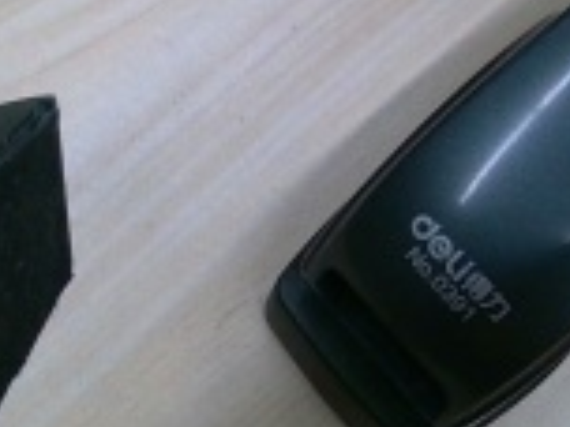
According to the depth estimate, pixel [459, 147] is 13.7 cm from the camera.
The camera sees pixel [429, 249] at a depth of 13.3 cm.
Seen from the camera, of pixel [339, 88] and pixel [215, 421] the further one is pixel [339, 88].
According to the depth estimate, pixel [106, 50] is 19.3 cm from the camera.
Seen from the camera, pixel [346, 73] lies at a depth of 19.6 cm.
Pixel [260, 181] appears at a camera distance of 18.4 cm.
